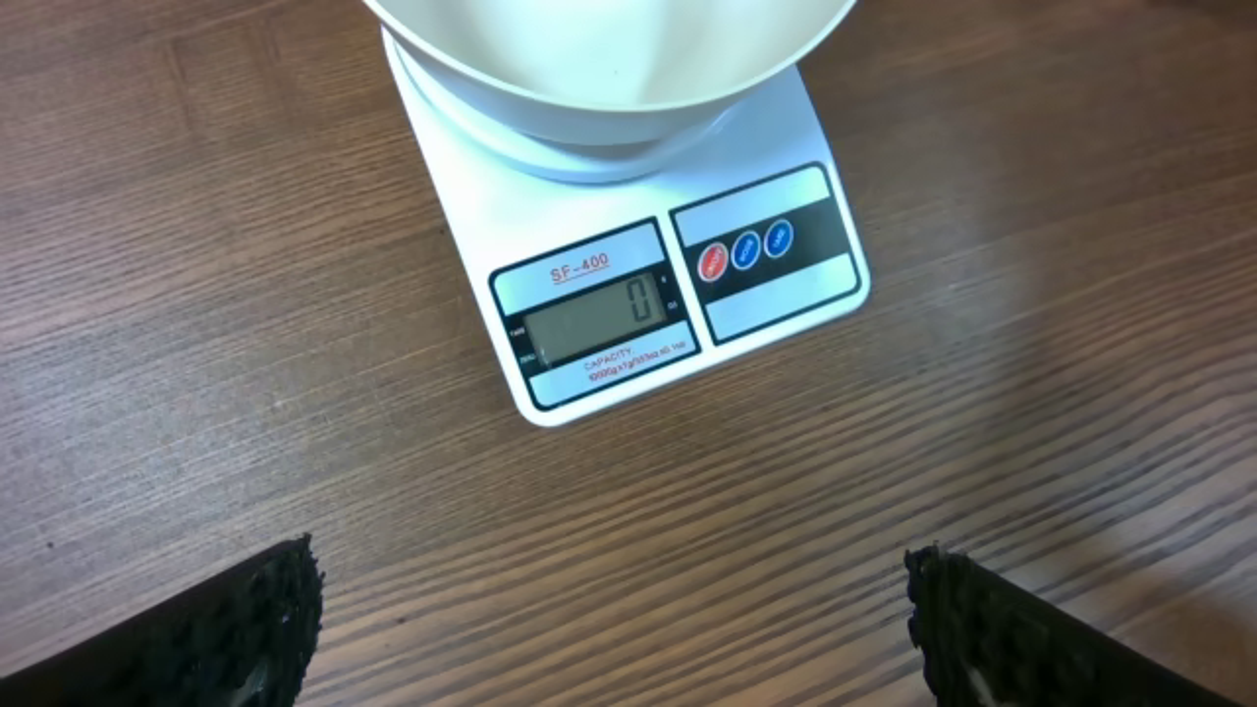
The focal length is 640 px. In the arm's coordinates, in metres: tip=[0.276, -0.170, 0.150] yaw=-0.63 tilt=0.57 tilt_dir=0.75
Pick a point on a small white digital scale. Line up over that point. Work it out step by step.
Small white digital scale: at (651, 293)
Where the gripper would land: (577, 480)
Gap right in the picture ≈ 0.026 m
Gap up in the picture ≈ 0.072 m
Picture right, in the arm's axes = (cos(yaw), sin(yaw)) = (cos(-0.63), sin(-0.63)) = (0.808, -0.589)
Picture up, in the arm's axes = (-sin(yaw), cos(yaw)) = (0.589, 0.808)
Move = gap right × picture right + gap up × picture up = 0.026 × (0.808, -0.589) + 0.072 × (0.589, 0.808) = (0.063, 0.043) m
New position = tip + move = (0.276, -0.170) + (0.063, 0.043) = (0.339, -0.127) m
Distance to move = √(0.063² + 0.043²) = 0.076 m
Already lined up (within 0.02 m)? 0.076 ≥ 0.02, so no
